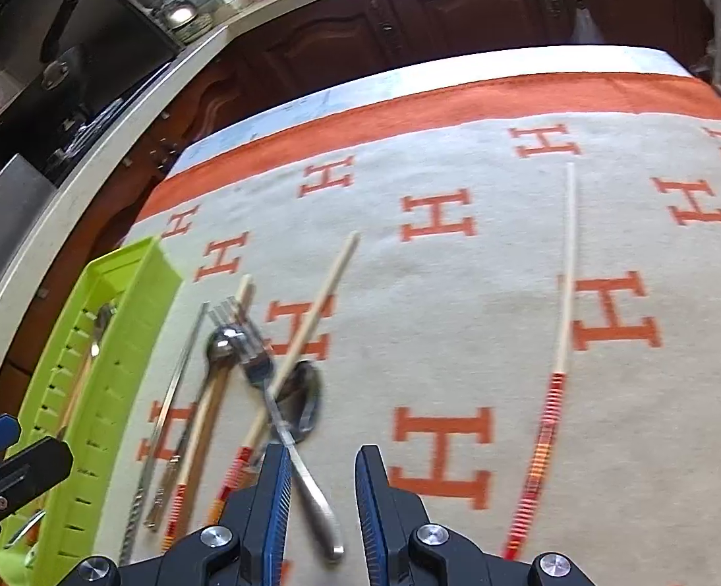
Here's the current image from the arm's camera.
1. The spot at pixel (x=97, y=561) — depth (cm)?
5.4
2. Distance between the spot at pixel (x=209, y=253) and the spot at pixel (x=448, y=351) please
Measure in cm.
23.0
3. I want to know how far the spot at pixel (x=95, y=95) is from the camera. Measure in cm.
65.6
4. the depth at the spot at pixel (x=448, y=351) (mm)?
194
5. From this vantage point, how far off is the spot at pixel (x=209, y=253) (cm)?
33.2
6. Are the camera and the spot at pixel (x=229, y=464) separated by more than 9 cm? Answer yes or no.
Yes.
